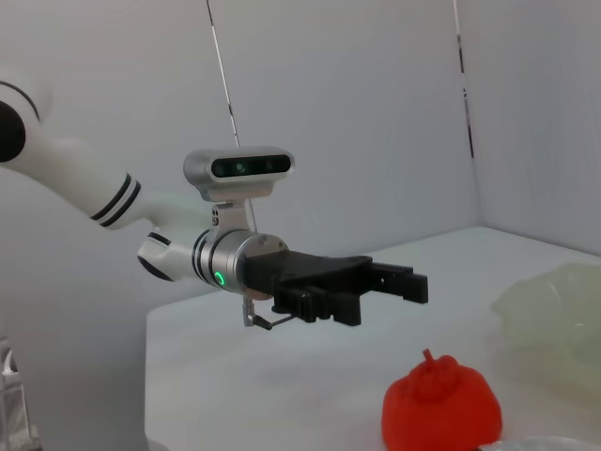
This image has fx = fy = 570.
Prompt: How far does the spot at (217, 26) sit from the spot at (564, 217), in inches? Round it.
Response: 23 in

Prompt: How far does the spot at (443, 89) sit from the spot at (186, 48), in inches? Round it.
Response: 17 in

Prompt: How far does the spot at (295, 190) sit from the spot at (138, 138), in inches? Round it.
Response: 10 in

Prompt: Please tell me the depth of the spot at (138, 138) as seen from the camera. (Unit: inches) Round it.
Response: 34 in

Prompt: Determine whether the spot at (186, 48) is positioned at a distance of less than 17 in from the camera.
Response: No

